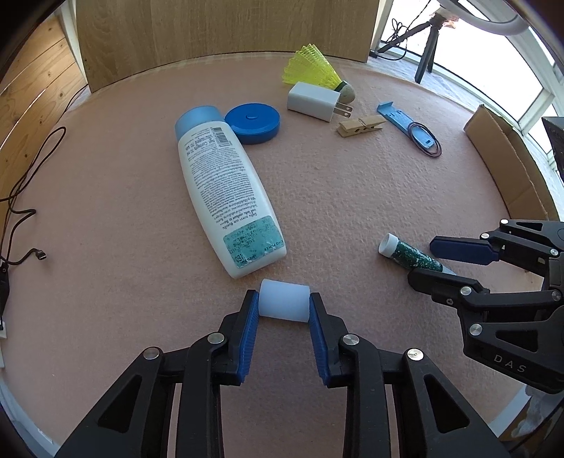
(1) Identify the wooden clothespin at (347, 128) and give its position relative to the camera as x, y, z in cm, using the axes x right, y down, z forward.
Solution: (6.0, -10.3, 17.4)
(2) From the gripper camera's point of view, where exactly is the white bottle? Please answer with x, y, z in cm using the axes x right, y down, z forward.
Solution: (-3.1, -2.4, 12.2)
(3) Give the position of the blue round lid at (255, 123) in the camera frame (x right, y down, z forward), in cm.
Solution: (-2.3, -10.0, 16.5)
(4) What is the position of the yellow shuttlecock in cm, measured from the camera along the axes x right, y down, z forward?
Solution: (2.9, -18.4, 17.6)
